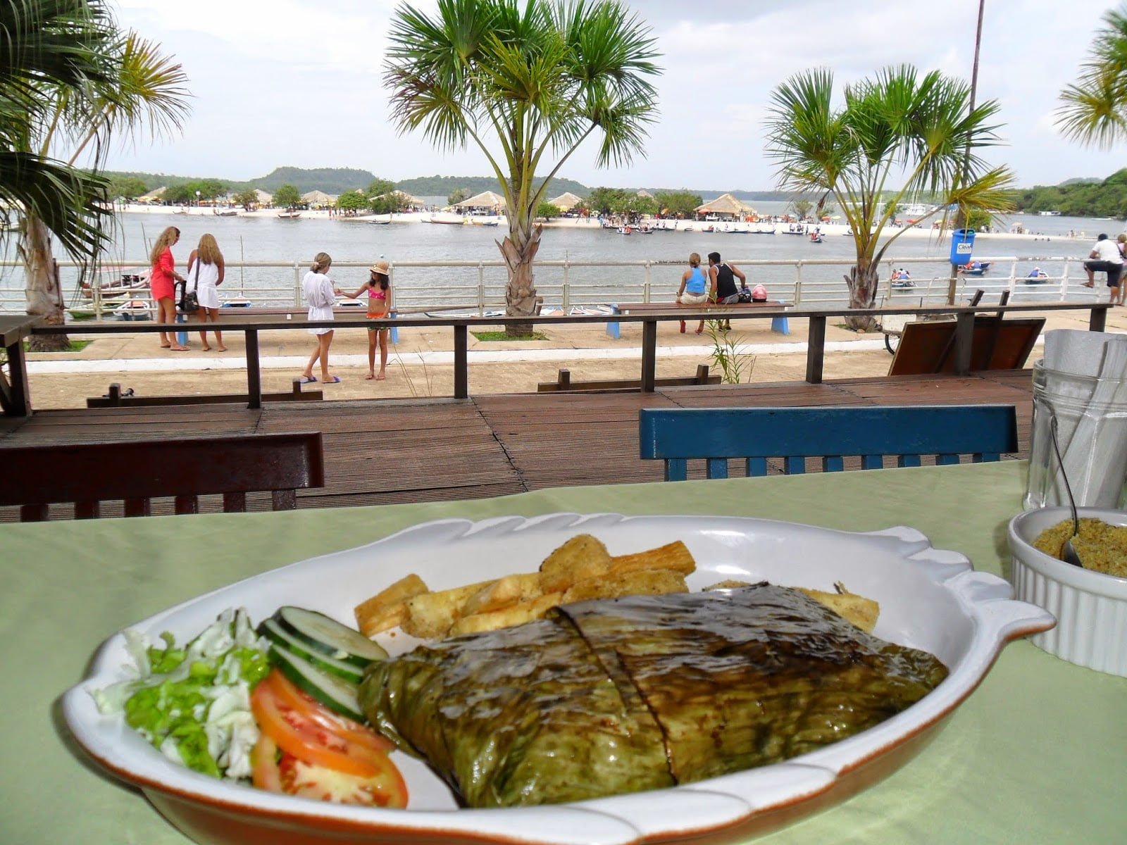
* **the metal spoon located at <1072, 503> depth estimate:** 66 cm.
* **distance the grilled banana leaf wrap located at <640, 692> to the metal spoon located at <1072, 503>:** 31 cm.
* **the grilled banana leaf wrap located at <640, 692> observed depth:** 46 cm.
